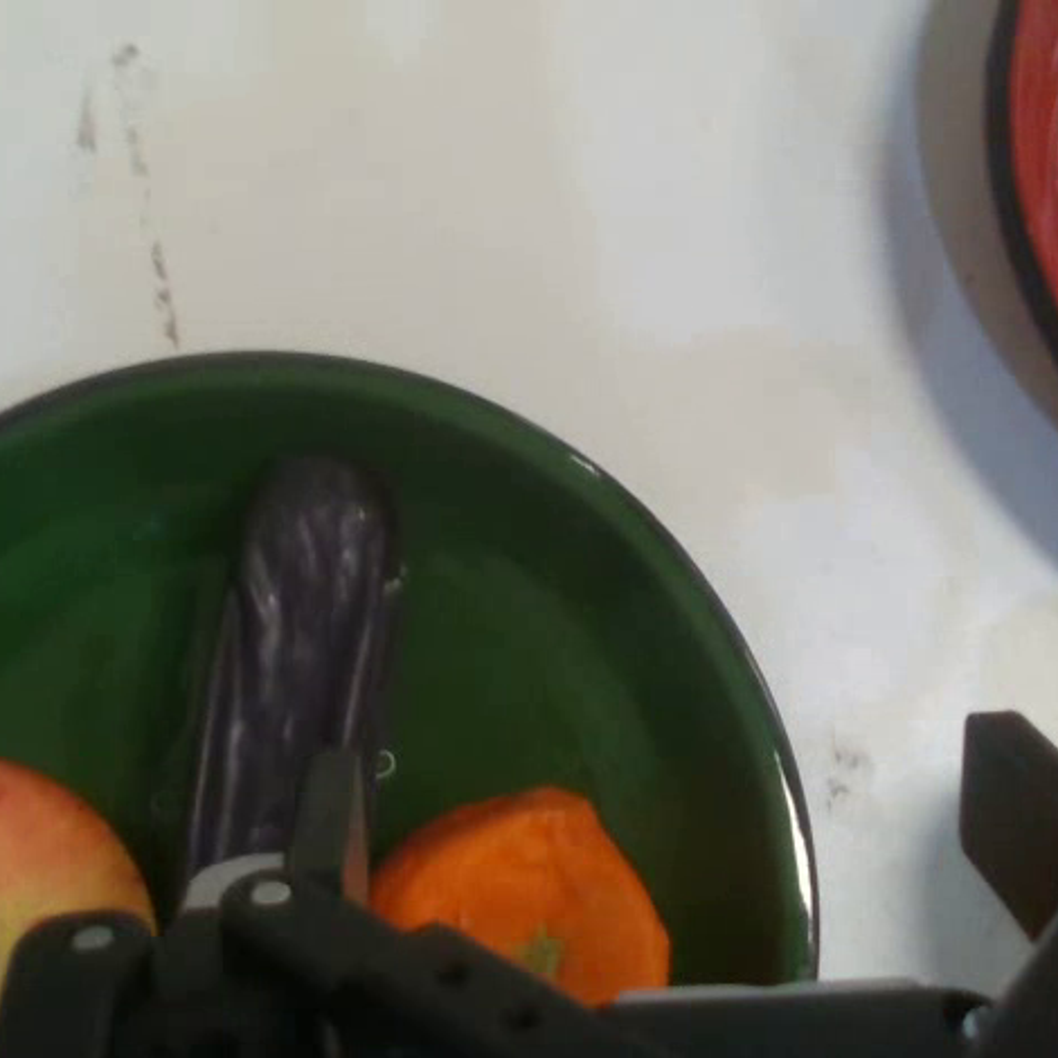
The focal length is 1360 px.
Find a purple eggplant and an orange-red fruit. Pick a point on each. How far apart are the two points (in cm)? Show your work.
Purple eggplant: at (302, 606), depth: about 27.1 cm
Orange-red fruit: at (521, 876), depth: about 24.8 cm
Offset across the image: about 6.4 cm
Depth offset = 27.1 - 24.8 = 2.3 cm
Total distance = sqrt(offset across the image^2 + depth offset^2) = sqrt(6.4^2 + 2.3^2) = 6.8 cm
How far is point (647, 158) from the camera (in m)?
0.34
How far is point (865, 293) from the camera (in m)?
0.34
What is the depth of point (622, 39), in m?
0.35
